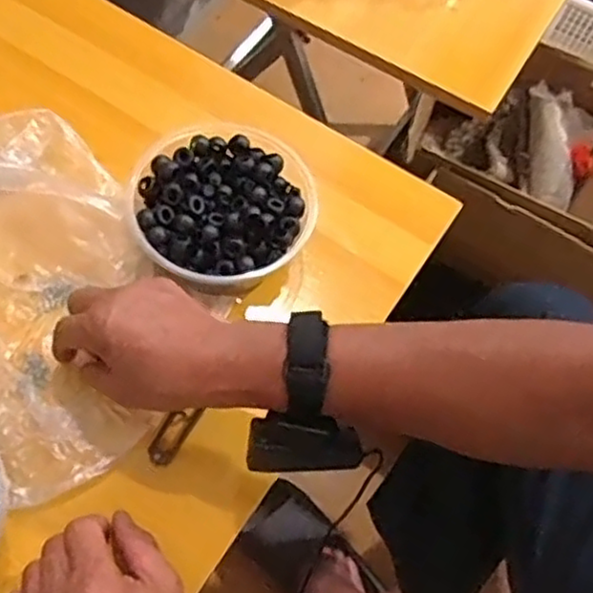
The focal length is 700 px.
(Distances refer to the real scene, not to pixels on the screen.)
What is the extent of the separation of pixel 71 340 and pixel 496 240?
71.4cm

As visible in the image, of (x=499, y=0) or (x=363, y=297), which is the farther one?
(x=499, y=0)

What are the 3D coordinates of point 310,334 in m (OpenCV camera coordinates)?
(0.008, 0.025, 0.444)

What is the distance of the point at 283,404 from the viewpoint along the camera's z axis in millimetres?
429

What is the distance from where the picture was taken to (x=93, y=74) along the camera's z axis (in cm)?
64.9

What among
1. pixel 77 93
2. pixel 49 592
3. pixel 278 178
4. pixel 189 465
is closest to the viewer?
pixel 49 592

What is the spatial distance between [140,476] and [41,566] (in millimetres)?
95

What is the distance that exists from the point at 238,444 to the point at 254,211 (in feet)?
0.588

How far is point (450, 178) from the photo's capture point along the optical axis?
99.4 cm

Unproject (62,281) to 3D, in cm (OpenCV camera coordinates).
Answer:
(-18.4, -1.2, 53.8)

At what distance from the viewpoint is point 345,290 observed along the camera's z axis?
584 mm

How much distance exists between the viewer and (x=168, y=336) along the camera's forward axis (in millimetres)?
435

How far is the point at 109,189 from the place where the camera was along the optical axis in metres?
0.573

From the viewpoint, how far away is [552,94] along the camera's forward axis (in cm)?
111.9

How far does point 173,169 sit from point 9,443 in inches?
9.40

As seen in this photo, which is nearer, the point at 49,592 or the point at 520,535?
the point at 49,592

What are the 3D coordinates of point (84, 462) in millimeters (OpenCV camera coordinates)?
(-151, 118, 480)

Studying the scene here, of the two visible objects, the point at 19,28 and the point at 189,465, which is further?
the point at 19,28

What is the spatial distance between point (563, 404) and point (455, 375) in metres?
0.056

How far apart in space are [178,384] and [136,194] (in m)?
0.179

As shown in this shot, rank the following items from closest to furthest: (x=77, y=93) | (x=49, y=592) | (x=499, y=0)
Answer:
1. (x=49, y=592)
2. (x=77, y=93)
3. (x=499, y=0)

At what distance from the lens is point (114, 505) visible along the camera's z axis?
0.474 metres

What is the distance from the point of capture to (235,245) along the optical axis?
0.536 m
